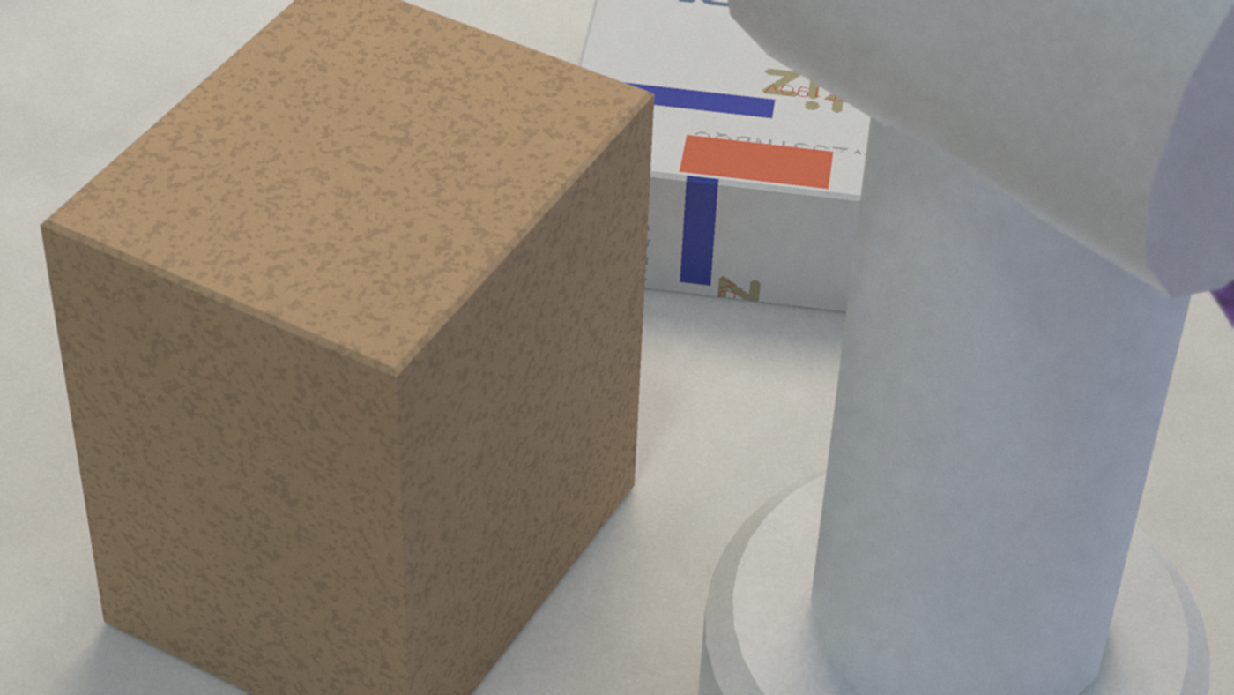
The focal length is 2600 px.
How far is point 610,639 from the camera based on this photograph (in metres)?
0.434

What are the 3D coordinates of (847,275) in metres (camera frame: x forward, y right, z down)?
(0.488, 0.043, -0.013)

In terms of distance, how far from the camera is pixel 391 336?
1.172ft

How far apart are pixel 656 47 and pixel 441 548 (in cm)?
15.0

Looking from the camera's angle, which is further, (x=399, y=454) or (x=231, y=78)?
(x=231, y=78)

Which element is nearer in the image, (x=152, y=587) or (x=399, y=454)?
(x=399, y=454)

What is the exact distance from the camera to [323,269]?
0.367 m

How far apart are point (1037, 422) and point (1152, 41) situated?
7.3 cm

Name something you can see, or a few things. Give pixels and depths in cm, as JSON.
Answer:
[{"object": "box", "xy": [357, 349], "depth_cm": 35.5}]

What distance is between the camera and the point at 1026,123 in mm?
290

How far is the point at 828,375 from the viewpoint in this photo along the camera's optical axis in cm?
48.2

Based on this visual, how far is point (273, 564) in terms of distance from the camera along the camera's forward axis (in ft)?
1.299

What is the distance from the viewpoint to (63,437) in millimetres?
465

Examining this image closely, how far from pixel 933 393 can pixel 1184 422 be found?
0.153m

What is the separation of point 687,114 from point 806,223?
0.105 feet

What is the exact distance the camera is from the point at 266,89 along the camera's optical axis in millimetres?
396

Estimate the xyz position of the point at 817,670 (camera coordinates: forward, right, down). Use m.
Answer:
(0.386, 0.030, 0.048)

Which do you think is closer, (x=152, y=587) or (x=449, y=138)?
(x=449, y=138)
